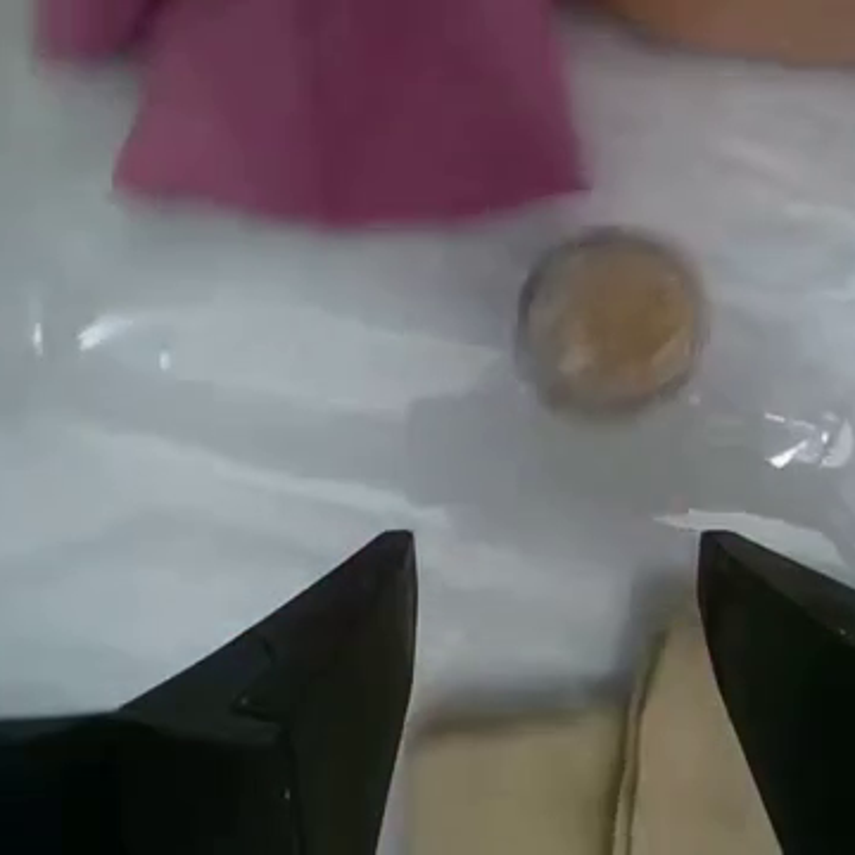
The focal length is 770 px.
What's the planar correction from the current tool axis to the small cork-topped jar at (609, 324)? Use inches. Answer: 0.5 in to the right, 0.8 in up
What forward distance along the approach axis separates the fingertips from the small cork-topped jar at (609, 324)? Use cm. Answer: 5.5 cm
